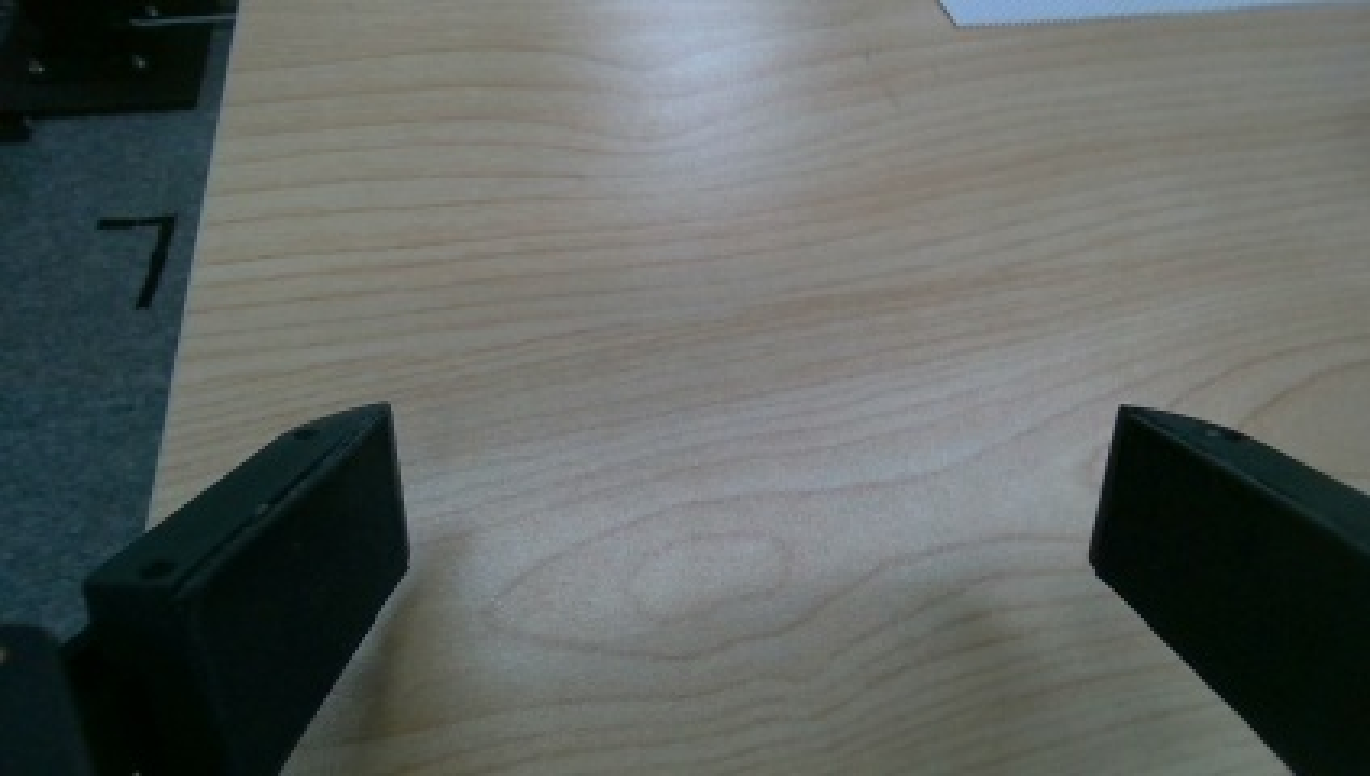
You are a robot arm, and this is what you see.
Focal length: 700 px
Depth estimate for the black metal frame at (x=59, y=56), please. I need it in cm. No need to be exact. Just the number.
103
